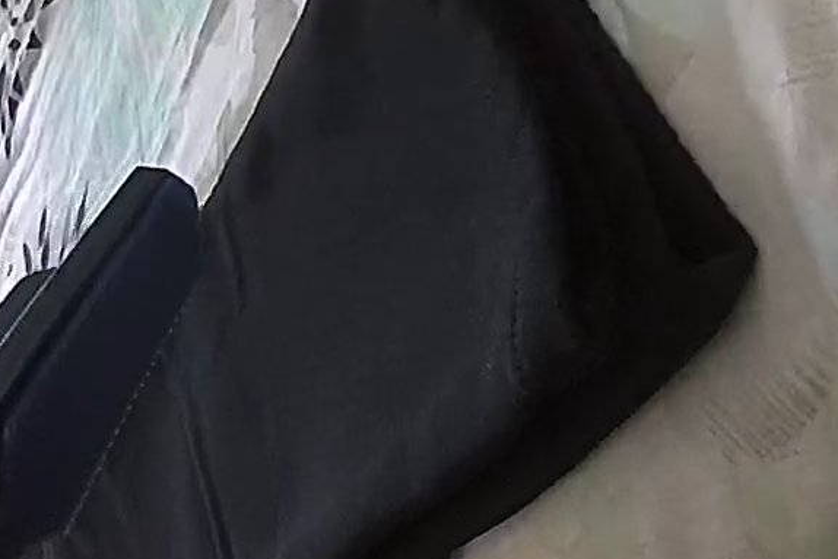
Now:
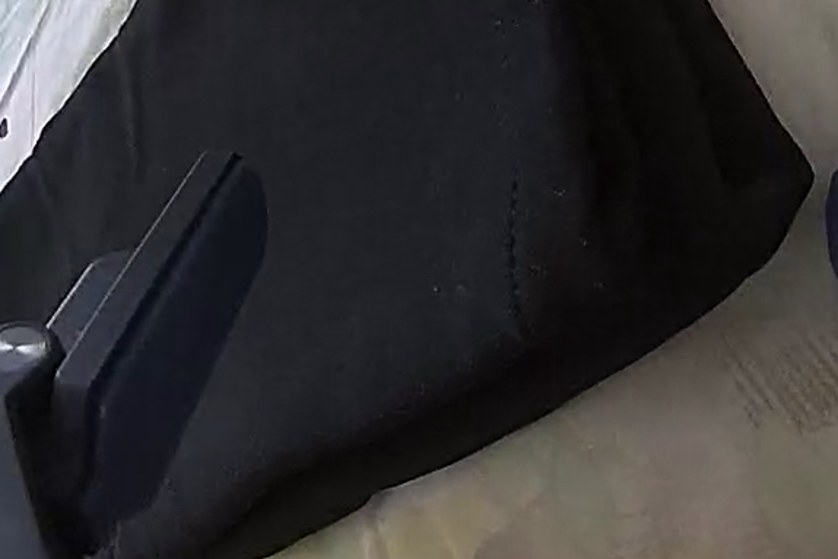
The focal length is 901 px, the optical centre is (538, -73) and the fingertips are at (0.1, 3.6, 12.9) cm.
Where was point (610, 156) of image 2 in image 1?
[588, 250]
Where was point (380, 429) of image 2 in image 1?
[442, 493]
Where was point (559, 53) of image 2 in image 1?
[547, 173]
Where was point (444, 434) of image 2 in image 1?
[494, 491]
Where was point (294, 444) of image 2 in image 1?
[377, 517]
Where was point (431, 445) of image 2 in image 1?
[486, 503]
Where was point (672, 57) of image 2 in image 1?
[631, 166]
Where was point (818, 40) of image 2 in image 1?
[746, 138]
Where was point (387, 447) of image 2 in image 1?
[451, 509]
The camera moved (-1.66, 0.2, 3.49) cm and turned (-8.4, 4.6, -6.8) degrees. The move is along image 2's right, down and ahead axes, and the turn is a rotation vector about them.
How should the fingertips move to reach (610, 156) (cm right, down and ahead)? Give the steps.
In image 1: (588, 250)
Lens distortion: small
Corrected for the turn = (588, 250) rotated by (8.4, -4.6, 6.8) degrees = (486, 107)
Parallax in x = 486 - 610 = -124 px
Pixels from centre = 486 - 538 = -52 px
Depth = (focal length * move right - pixels from centre * move ahead) / parallax = (901 * (-1.66) - (-52) * 3.49) / (-124) = (-1495.66 - (-181.48)) / (-124) = -1314.18 / (-124) = 10.6 cm
Right of the camera = (x - centre x) * depth / focal length = (610 - 538) * 10.6 / 901 = 0.8 cm
Down from the camera = (y - centre y) * depth / focal length = (156 - (-73)) * 10.6 / 901 = 2.7 cm
From the fingertips = (right, down, depth) - fingertips = (0.8, 2.7, 10.6) - (0.1, 3.6, 12.9) = (0.7, -0.9, -2.3) cm
Between the fingers? maybe
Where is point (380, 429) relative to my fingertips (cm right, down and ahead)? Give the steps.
In image 1: (442, 493)
Lens distortion: too large to triangulate
Estimated depth ≈ 12.7 cm
Right of the camera ≈ -2.5 cm
Down from the camera ≈ 8.1 cm
From the fingertips = (right, down, depth) - fingertips = (-2.5, 8.1, 12.7) - (0.1, 3.6, 12.9) = (-2.6, 4.5, -0.2) cm
Between the fingers? no
